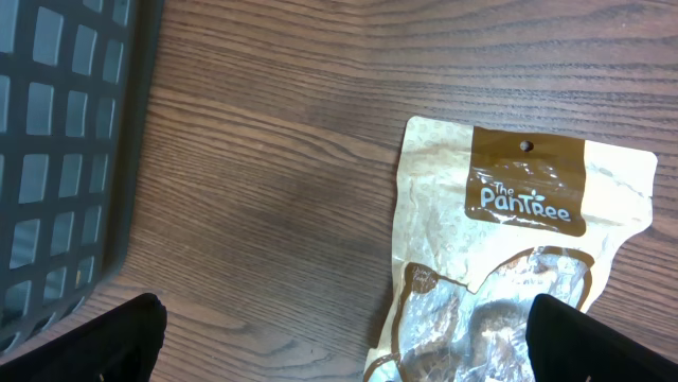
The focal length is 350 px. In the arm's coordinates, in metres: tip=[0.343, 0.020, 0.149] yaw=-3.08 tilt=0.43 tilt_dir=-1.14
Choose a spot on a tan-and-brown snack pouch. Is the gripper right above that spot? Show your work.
Tan-and-brown snack pouch: pixel (523, 206)
Where the gripper would land: (375, 226)
Error right in the picture ≈ 0.092 m
Error up in the picture ≈ 0.019 m
Picture right, in the arm's axes = (cos(yaw), sin(yaw)) = (cos(-3.08), sin(-3.08)) = (-0.998, -0.062)
Picture up, in the arm's axes = (-sin(yaw), cos(yaw)) = (0.062, -0.998)
Move = error right * picture right + error up * picture up = 0.092 * (-0.998, -0.062) + 0.019 * (0.062, -0.998) = (-0.091, -0.025) m
New position = tip + move = (0.343, 0.020) + (-0.091, -0.025) = (0.252, -0.005) m
Length of the move = sqrt((-0.091)^2 + (-0.025)^2) = 0.094 m
Lined up (within 0.02 m)? 0.094 >= 0.02, so no
